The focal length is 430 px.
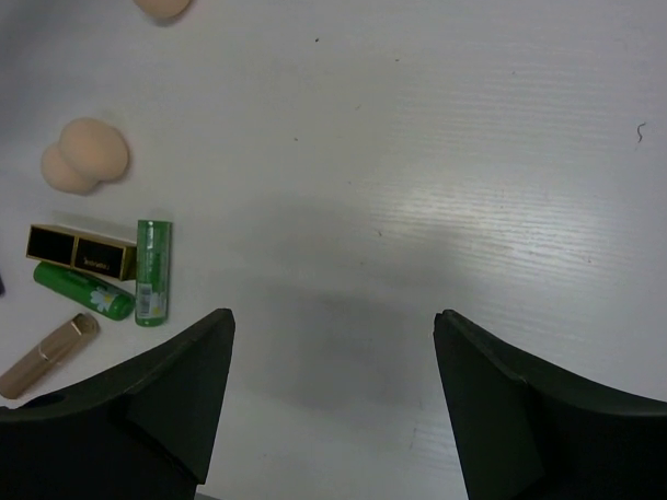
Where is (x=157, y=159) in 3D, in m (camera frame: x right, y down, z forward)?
(-0.115, -0.059, 0.283)

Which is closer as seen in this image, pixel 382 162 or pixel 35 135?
pixel 382 162

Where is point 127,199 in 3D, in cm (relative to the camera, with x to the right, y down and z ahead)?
(-13.7, -3.4, 28.9)

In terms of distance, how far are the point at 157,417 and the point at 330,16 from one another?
244mm

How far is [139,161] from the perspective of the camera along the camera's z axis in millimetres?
286

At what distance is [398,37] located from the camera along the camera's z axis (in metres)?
0.247

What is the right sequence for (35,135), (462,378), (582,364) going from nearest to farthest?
1. (462,378)
2. (582,364)
3. (35,135)

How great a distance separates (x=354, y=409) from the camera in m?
0.257

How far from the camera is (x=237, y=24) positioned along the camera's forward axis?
0.882ft

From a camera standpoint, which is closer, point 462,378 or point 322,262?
point 462,378

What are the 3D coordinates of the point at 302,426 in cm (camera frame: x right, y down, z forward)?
(-1.9, 10.9, 26.5)

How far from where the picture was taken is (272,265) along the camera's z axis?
267 millimetres

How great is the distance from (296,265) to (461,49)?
0.155m

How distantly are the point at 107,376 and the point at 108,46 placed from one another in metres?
0.278

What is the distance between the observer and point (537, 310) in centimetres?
23.3

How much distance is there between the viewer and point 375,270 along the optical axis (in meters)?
0.253

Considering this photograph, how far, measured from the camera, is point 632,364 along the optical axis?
22.3cm

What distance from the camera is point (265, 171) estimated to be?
0.267 meters

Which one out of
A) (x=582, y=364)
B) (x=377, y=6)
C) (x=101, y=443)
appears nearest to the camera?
(x=101, y=443)

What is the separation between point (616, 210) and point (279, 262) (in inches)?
7.45

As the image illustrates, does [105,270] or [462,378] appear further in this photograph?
[105,270]

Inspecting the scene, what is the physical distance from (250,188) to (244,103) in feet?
0.174

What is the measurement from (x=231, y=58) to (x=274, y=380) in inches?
7.98
